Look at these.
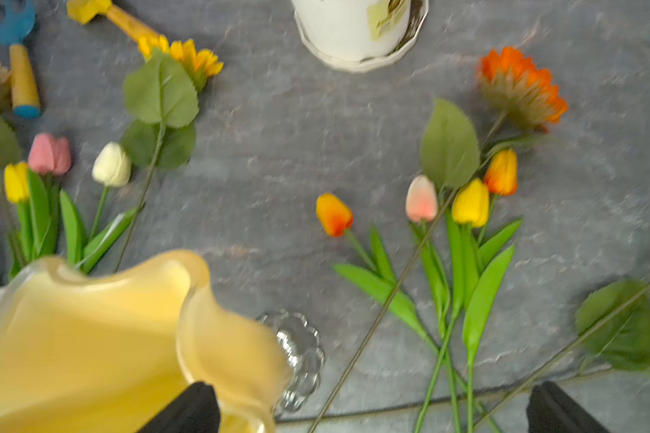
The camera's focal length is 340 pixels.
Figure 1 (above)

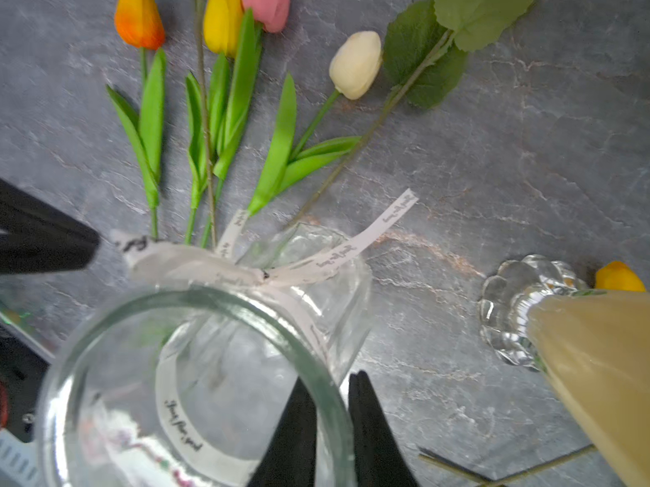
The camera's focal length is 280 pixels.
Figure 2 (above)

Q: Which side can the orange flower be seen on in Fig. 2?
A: left
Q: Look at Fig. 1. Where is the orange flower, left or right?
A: right
